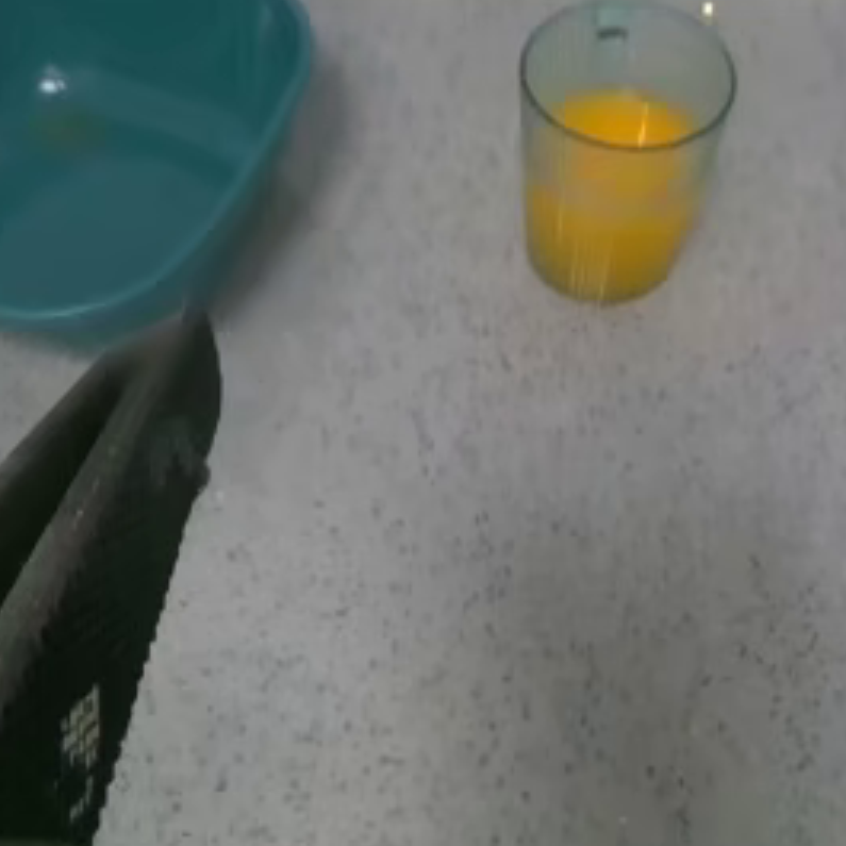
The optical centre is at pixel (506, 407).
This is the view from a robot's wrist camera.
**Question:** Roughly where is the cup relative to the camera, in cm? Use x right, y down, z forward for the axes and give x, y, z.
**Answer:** (4.9, -14.5, 43.1)

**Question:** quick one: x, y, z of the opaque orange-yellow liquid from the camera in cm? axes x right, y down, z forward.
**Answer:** (4.1, -8.4, 40.6)

